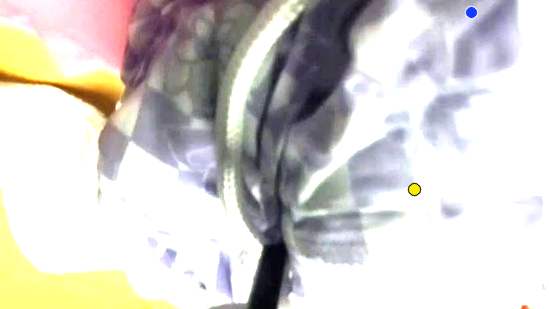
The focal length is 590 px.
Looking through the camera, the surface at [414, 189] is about 11.7 centimetres away.
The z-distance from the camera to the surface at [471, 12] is 10.6 centimetres.
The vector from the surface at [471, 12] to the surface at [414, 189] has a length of 3.5 centimetres.
